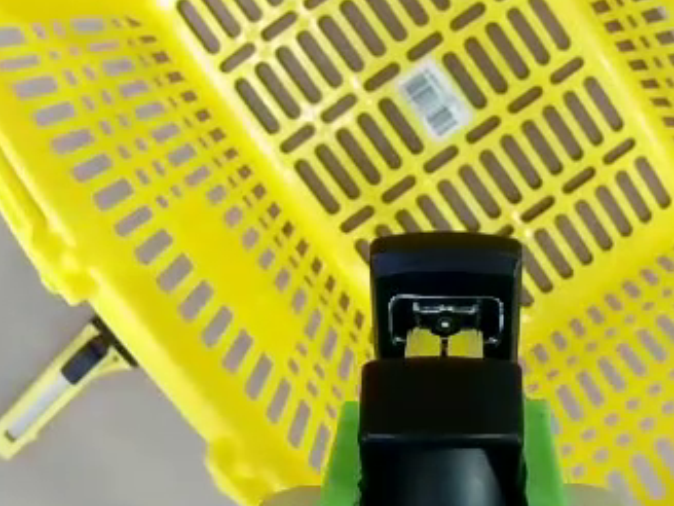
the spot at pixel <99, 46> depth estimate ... 30.7 cm
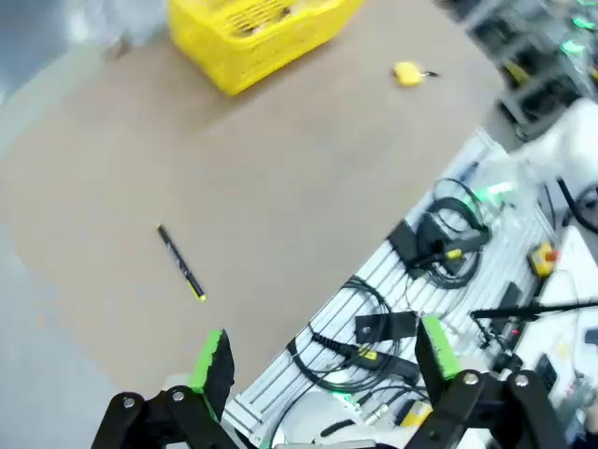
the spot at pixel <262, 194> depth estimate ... 55.3 cm
